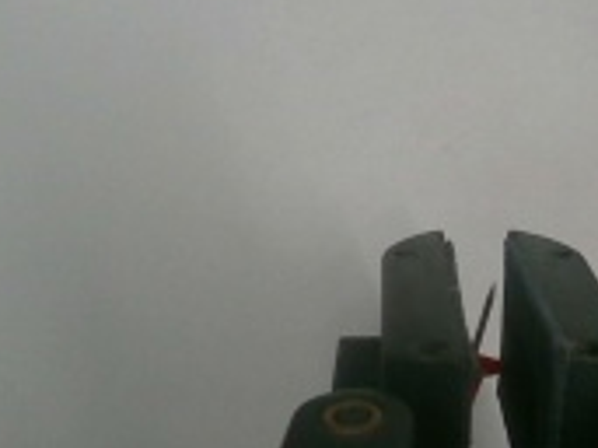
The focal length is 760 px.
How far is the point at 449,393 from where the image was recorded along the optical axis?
7.4 centimetres

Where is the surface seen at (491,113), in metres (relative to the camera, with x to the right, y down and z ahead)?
(0.037, -0.021, 0.145)

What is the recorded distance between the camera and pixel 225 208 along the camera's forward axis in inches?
5.87

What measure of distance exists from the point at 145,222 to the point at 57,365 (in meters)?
0.031

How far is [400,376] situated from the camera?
0.074m

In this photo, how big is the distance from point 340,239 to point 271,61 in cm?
4.1

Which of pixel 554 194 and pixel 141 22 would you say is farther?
pixel 141 22

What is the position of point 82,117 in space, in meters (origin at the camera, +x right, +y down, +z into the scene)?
(-0.043, -0.021, 0.161)

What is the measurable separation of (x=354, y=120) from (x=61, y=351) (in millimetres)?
70

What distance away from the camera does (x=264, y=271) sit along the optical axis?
0.144 m

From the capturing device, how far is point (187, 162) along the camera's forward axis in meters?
0.154

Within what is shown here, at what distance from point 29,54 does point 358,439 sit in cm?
13.0

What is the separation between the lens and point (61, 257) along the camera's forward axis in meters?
0.152

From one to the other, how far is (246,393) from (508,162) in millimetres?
65

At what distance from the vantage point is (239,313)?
14.2 cm

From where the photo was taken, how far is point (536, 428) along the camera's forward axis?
79 millimetres

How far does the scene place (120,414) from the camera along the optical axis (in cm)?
14.0

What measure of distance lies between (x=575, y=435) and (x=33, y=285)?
0.111 m

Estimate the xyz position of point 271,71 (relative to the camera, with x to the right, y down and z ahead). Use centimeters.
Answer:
(-0.5, -3.0, 15.7)

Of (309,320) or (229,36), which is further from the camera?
(229,36)

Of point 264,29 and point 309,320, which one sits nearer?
point 309,320
